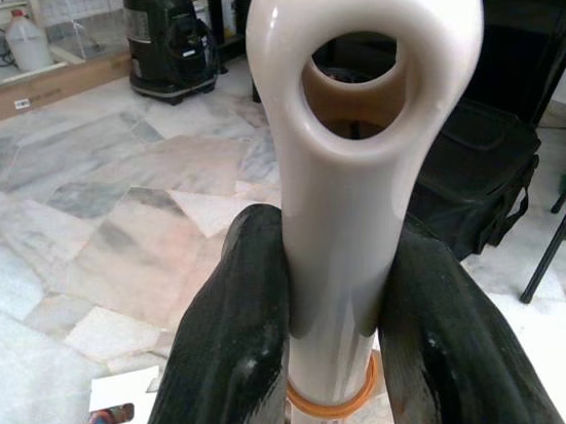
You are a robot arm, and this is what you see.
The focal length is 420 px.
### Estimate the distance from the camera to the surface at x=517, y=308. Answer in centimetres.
I'd estimate 97.9 centimeters.

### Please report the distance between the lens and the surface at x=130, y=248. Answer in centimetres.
108.3 centimeters or so.

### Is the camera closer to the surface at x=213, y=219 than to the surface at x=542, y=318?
no

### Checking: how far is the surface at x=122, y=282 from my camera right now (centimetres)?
It's roughly 100.5 centimeters from the lens.

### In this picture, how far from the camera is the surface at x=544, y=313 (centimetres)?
Roughly 97.2 centimeters from the viewpoint.

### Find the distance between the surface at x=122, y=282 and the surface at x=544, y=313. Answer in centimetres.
The distance is about 101.1 centimeters.

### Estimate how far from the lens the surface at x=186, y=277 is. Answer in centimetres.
Somewhere near 101.8 centimeters.

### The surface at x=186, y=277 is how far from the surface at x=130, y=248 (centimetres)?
About 18.1 centimeters, straight-line.

